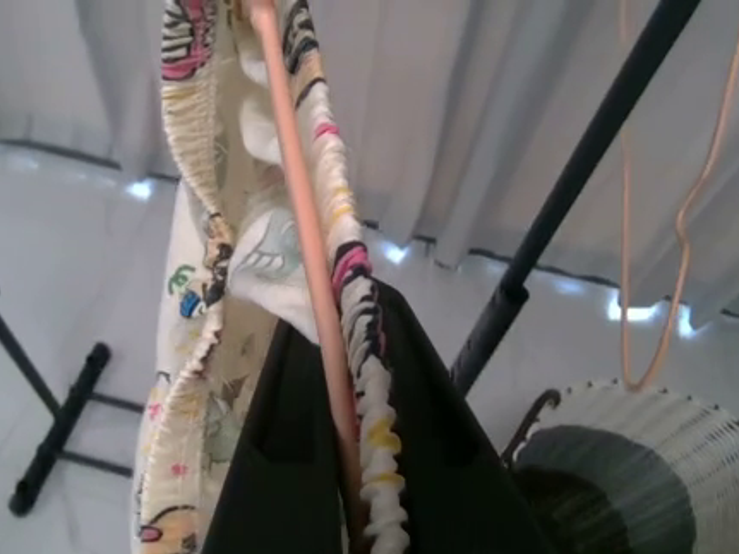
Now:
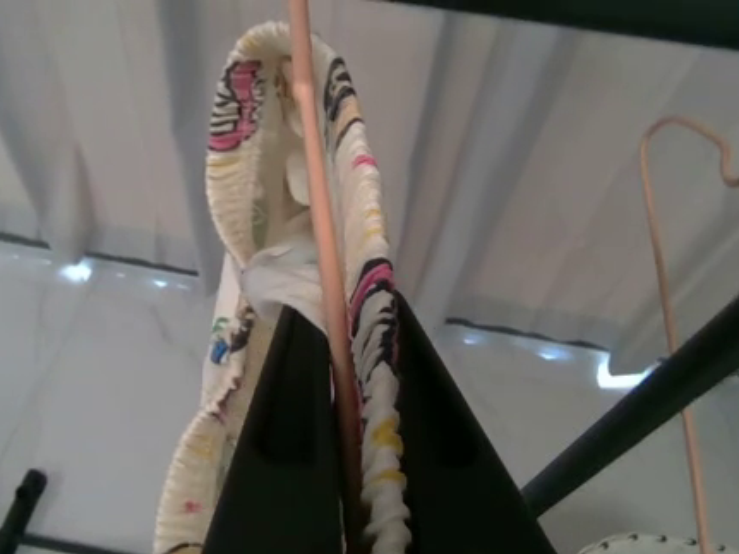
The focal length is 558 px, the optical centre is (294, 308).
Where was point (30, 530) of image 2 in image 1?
[97, 390]
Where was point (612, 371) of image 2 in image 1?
[622, 304]
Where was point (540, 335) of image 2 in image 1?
[557, 269]
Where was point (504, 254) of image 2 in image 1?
[528, 185]
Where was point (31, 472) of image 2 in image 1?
[99, 345]
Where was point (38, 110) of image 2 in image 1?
[123, 34]
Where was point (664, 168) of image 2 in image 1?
[675, 102]
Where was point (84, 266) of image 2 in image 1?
[146, 186]
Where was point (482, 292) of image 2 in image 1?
[506, 223]
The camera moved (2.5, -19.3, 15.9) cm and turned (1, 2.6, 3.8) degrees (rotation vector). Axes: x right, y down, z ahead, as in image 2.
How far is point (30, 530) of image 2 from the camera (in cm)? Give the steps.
Match in image 1: (97, 390)
Lens distortion: small
Without the rotation = (97, 390) rotated by (-1, -2.6, -3.8) degrees = (74, 415)
Disparity in y = 415 - 530 = -115 px
Pixels from centre = 415 - 308 = 107 px
Depth = (focal length * move down - pixels from centre * move ahead) / disparity = (558 * (-19.3) - 107 * 15.9) / (-115) = (-10769.4 - 1701.3) / (-115) = -12470.7 / (-115) = 108.4 cm
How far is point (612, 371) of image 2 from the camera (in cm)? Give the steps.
Match in image 1: (622, 304)
Lens distortion: small
Without the rotation = (622, 304) rotated by (-1, -2.6, -3.8) degrees = (588, 293)
Disparity in y = 293 - 371 = -78 px
Pixels from centre = 293 - 308 = -15 px
Depth = (focal length * move down - pixels from centre * move ahead) / disparity = (558 * (-19.3) - (-15) * 15.9) / (-78) = (-10769.4 - (-238.5)) / (-78) = -10530.9 / (-78) = 135.0 cm
